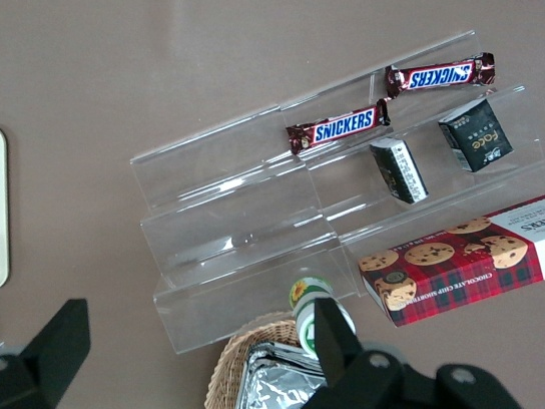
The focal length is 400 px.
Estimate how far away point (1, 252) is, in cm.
60.0
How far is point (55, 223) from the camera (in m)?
0.60
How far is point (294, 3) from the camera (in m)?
0.56
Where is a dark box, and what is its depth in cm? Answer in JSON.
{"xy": [475, 133], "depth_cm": 47.0}
